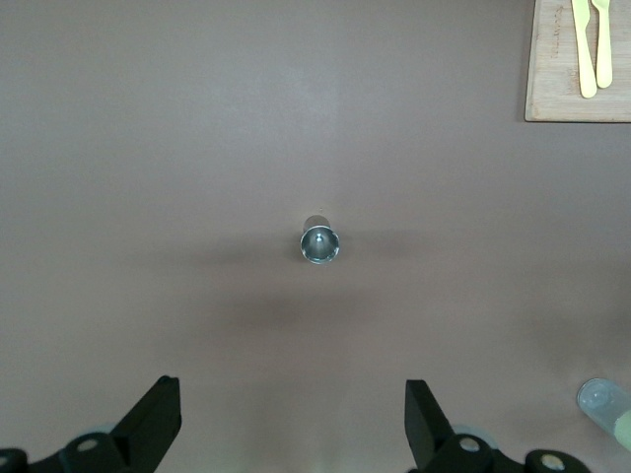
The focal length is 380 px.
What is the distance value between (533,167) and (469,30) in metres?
0.225

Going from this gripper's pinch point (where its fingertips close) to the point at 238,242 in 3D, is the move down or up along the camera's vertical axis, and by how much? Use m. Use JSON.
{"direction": "up", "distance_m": 0.059}

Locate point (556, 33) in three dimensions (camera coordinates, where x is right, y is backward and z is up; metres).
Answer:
(0.331, -0.528, 0.290)

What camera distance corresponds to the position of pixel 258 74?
0.529 m

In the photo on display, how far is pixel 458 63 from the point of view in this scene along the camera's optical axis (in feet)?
1.789

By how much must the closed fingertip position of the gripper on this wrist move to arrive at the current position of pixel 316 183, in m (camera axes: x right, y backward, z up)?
(0.007, -0.403, 0.146)

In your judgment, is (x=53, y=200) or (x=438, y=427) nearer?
(x=438, y=427)

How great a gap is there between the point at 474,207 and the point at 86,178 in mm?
577

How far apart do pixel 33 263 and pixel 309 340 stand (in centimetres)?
43.0

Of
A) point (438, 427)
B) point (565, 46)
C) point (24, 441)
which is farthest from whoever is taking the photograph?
point (24, 441)

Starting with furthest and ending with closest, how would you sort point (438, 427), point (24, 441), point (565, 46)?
1. point (24, 441)
2. point (565, 46)
3. point (438, 427)

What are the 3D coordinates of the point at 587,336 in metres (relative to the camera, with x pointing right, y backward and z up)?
(0.466, -0.657, -0.167)

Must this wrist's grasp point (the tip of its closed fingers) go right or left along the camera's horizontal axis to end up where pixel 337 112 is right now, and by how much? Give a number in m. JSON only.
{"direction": "right", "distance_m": 0.037}

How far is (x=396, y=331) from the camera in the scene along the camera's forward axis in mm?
629

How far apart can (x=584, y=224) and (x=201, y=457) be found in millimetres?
747

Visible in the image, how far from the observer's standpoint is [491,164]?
58.0 centimetres

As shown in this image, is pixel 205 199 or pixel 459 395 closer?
pixel 205 199

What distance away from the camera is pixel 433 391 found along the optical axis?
2.159ft

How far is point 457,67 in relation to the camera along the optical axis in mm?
546

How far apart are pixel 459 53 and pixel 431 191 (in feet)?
0.654

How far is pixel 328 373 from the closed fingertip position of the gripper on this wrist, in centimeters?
49.8

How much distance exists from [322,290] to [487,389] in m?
0.349

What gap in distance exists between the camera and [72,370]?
0.598 metres

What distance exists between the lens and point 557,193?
598mm

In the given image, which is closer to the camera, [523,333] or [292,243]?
[292,243]

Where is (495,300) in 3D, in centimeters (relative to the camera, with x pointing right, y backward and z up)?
(29.2, -63.0, -9.9)

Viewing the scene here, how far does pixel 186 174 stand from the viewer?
21.64 inches
